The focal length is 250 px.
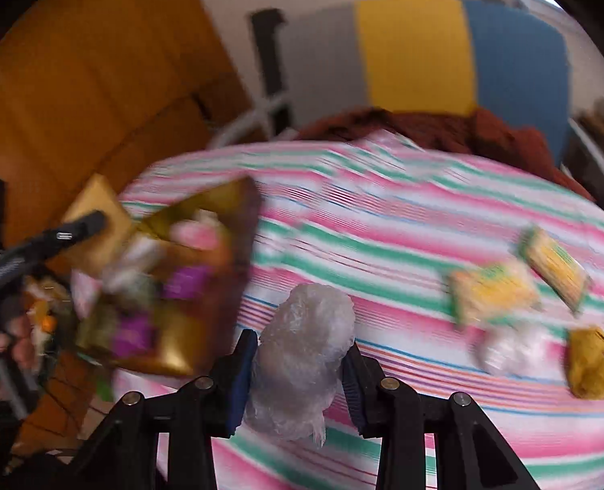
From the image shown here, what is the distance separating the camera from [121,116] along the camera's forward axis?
776 millimetres

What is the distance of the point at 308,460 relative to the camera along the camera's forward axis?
13.6cm

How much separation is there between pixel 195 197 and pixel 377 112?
48.9 cm

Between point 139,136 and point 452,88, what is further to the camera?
point 139,136

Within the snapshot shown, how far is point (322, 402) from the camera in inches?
4.13

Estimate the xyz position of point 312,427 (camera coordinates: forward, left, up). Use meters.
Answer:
(0.102, -0.006, -0.093)

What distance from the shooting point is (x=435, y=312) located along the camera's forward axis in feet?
0.637

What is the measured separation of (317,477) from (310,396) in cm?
10.6

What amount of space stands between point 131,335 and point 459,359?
34.2cm

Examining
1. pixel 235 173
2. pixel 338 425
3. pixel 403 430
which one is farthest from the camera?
pixel 235 173

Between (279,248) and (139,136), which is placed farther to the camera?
(139,136)

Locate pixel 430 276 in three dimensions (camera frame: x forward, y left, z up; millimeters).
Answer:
(218, -126, -28)

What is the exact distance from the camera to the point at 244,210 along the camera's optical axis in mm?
277

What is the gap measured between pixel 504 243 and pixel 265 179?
372mm

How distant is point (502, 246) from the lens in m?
0.211

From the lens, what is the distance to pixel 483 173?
285mm

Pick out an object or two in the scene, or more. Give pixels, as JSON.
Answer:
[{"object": "clear plastic bag", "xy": [304, 351]}]

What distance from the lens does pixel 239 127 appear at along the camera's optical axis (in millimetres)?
817
